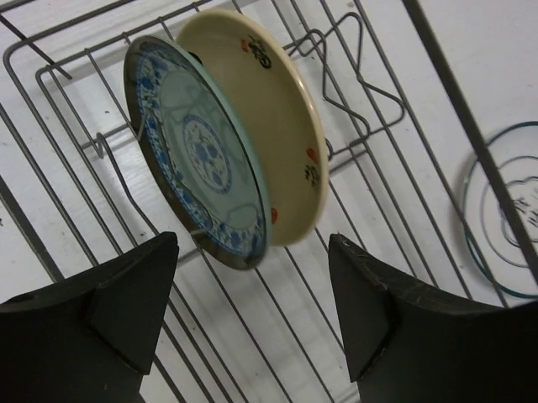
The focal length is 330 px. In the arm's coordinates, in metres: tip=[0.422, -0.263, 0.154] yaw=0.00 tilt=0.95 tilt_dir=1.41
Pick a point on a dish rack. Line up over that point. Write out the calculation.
Dish rack: at (270, 315)
Where the gripper would land: (234, 235)
Error right in the picture ≈ 0.044 m
Error up in the picture ≈ -0.075 m
Picture right, in the arm's axes = (cos(yaw), sin(yaw)) = (cos(0.00), sin(0.00)) = (1.000, 0.000)
Picture up, in the arm's axes = (-sin(yaw), cos(yaw)) = (0.000, 1.000)
Move = error right · picture right + error up · picture up = 0.044 · (1.000, 0.000) + (-0.075) · (0.000, 1.000) = (0.044, -0.075) m
Goal = tip + move = (0.422, -0.263) + (0.044, -0.075) = (0.466, -0.338) m
Distance to move = √(0.044² + (-0.075)²) = 0.087 m
Lined up before the move (within 0.02 m)? 0.087 ≥ 0.02, so no
